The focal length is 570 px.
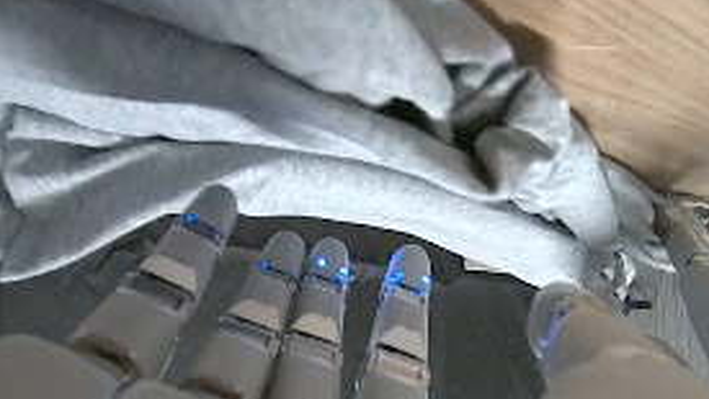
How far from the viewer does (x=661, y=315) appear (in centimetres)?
178.9

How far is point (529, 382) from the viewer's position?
84.2 cm

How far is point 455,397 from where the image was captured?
74.1 centimetres

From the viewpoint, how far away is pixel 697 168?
0.322 metres

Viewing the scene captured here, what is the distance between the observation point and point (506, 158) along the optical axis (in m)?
0.198

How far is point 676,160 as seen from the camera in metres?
0.309

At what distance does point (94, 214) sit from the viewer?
25.2 centimetres

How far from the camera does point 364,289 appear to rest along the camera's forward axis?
0.669m
